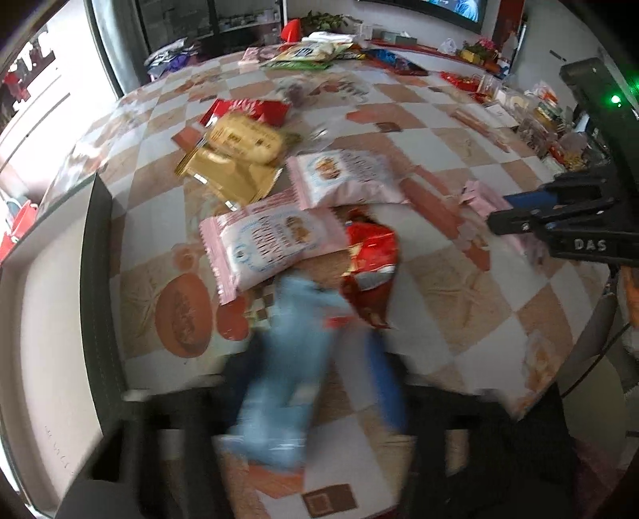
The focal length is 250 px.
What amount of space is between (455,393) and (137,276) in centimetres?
19.2

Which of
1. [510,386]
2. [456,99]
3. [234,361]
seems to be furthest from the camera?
[456,99]

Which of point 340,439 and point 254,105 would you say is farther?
point 254,105

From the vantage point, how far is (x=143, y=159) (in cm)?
20.0

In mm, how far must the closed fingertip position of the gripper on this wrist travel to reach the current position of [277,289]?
33

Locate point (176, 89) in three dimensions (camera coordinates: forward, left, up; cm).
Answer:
(29.6, 24.6, 32.7)

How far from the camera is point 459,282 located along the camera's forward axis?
0.138 m

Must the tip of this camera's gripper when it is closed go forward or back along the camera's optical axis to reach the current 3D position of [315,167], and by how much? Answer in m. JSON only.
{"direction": "forward", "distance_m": 0.022}

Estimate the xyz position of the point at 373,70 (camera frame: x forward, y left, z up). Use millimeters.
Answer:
(303, -101, 343)

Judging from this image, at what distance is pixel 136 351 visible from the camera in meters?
0.118

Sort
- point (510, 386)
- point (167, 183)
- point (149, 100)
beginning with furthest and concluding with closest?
point (149, 100) > point (167, 183) > point (510, 386)

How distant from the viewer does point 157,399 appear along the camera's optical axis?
6.4 centimetres

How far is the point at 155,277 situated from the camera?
0.140 meters

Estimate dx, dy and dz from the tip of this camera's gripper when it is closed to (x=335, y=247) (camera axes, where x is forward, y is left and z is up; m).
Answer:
(0.009, -0.013, 0.049)

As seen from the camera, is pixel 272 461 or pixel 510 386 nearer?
pixel 272 461

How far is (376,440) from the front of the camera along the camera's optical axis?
9.9cm

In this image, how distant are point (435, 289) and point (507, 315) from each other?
0.198 ft

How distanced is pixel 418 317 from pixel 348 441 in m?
0.078

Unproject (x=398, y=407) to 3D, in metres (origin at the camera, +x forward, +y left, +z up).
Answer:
(0.068, -0.028, -0.044)

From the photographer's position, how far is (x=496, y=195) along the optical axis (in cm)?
15.4

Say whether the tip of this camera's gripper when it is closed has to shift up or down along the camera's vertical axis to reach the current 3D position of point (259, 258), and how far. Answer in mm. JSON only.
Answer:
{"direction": "up", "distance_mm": 42}

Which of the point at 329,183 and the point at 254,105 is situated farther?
the point at 254,105

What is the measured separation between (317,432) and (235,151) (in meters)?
0.196

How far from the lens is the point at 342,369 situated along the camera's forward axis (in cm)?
11.7

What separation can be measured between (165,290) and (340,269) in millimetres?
110

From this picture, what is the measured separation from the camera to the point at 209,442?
0.163 ft

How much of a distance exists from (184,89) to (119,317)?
0.395m
